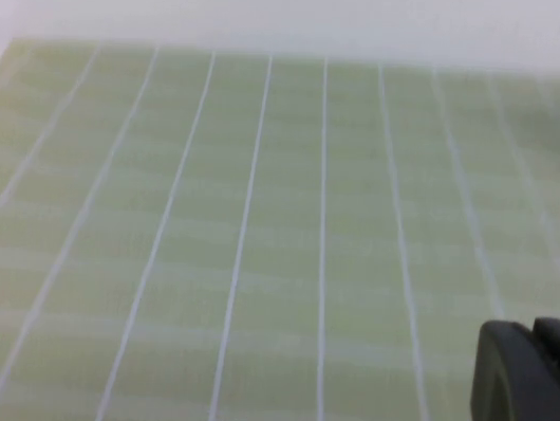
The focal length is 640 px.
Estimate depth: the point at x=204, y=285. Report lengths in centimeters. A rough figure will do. 35
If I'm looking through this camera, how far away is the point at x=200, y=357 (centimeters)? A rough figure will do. 31
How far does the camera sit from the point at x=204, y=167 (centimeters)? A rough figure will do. 44
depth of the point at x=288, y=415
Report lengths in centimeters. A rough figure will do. 29
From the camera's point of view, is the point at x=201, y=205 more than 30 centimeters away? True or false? True
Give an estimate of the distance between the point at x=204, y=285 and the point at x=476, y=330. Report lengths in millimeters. 148
